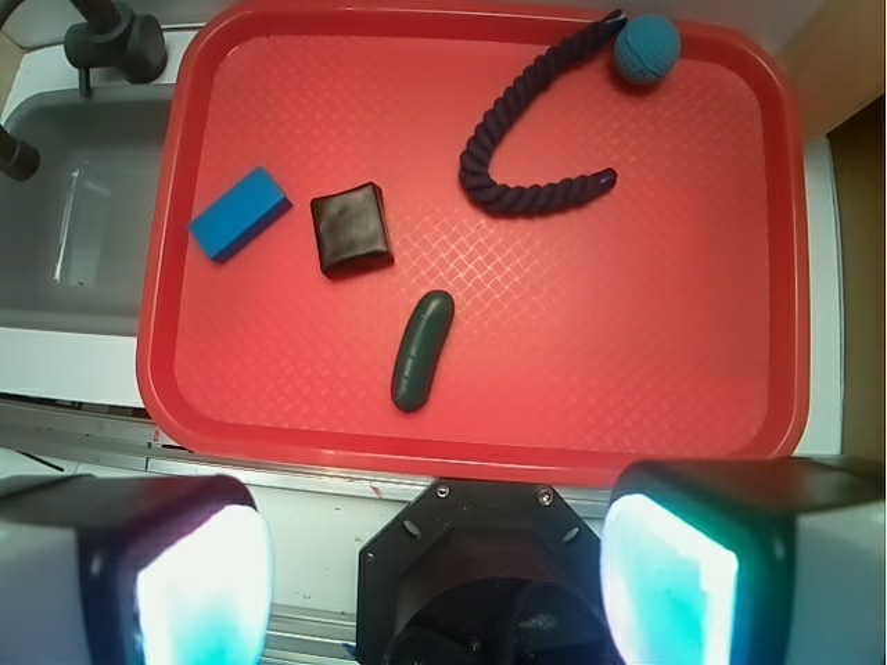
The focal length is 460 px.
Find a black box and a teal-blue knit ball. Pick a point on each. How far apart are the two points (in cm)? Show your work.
Black box: pixel (351, 229), depth ≈ 28.1 cm
Teal-blue knit ball: pixel (646, 49), depth ≈ 27.1 cm
Gap across the image ≈ 21.6 cm
Depth gap = 28.1 - 27.1 = 1.0 cm
Distance = √(gap across the image² + depth gap²) = √(21.6² + 1.0²) = 21.6 cm
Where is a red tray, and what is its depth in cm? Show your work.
Position in the image: (667, 373)
Edge pixels: (155, 216), (806, 263)
Apparent size = √((806 - 155)² + (263 - 216)²) = 653 px
True size ≈ 41.6 cm
Distance from the camera = focal length × true size / apparent size = 460 × 41.6 / 653 = 29.3 cm
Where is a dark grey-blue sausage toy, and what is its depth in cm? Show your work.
Position in the image: (422, 351)
Edge pixels: (402, 410), (439, 291)
Apparent size = √((439 - 402)² + (410 - 291)²) = 125 px
True size ≈ 7.4 cm
Distance from the camera = focal length × true size / apparent size = 460 × 7.4 / 125 = 27.2 cm
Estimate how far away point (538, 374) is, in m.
0.283
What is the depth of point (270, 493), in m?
0.286
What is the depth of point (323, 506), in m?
0.286
